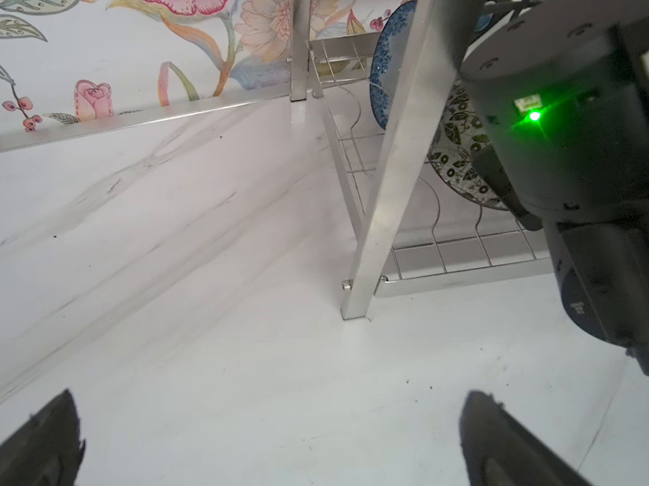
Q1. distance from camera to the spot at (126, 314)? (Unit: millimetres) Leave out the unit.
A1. 339

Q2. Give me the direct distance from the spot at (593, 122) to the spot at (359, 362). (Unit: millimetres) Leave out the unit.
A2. 254

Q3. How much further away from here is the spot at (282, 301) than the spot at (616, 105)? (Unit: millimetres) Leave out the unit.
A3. 234

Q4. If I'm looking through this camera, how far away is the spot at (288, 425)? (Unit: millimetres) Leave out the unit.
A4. 315

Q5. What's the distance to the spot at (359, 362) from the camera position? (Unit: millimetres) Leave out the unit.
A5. 342

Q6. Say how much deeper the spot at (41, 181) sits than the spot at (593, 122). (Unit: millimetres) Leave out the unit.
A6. 266

